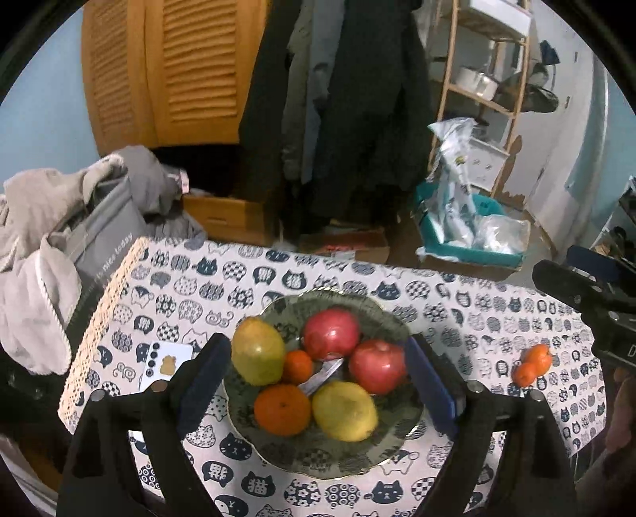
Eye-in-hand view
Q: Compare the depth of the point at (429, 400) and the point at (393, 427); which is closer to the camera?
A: the point at (429, 400)
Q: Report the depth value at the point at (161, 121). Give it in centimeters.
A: about 54.4 centimetres
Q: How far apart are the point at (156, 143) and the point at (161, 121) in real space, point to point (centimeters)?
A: about 8.6 centimetres
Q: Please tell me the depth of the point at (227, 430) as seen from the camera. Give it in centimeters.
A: about 24.1 centimetres
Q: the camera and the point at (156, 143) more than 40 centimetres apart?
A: yes
